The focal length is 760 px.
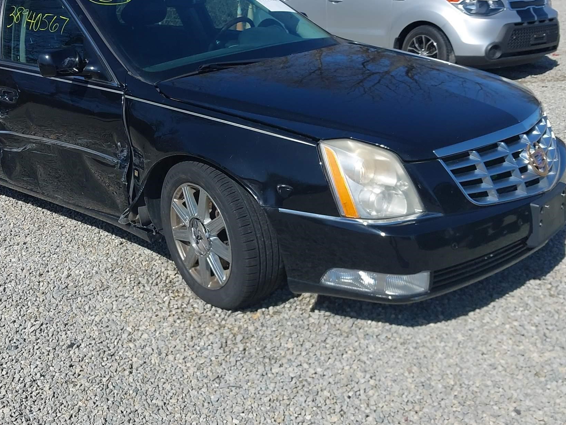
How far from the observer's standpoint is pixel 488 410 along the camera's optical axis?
3.02m

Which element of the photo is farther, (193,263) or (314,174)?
(193,263)

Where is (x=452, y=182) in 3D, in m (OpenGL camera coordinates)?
(0.71, 0.13, -3.25)

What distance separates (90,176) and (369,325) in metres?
1.75

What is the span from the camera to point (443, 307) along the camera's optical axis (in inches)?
149

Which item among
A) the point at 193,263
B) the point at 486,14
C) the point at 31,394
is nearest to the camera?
the point at 31,394

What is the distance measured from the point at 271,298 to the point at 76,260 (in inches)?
51.7

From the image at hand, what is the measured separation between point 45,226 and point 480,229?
3.05 metres

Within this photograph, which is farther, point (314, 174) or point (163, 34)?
point (163, 34)

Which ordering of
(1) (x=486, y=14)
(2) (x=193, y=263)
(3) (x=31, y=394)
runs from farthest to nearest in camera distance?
(1) (x=486, y=14), (2) (x=193, y=263), (3) (x=31, y=394)

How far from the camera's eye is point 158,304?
392cm

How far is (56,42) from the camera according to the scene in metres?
4.34

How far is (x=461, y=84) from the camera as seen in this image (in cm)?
395

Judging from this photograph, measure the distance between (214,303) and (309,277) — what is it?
0.60 m

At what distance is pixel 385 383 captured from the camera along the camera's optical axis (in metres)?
3.21

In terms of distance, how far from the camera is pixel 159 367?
338cm

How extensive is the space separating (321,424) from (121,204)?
1.76 m

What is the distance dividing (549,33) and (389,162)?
23.3ft

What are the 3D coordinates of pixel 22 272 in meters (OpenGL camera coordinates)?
(-1.53, -0.35, -4.40)

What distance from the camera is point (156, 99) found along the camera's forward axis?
378cm

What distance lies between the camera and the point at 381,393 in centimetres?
315

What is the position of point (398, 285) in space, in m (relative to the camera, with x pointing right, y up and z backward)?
(0.48, -0.30, -3.24)

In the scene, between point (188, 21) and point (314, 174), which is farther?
point (188, 21)
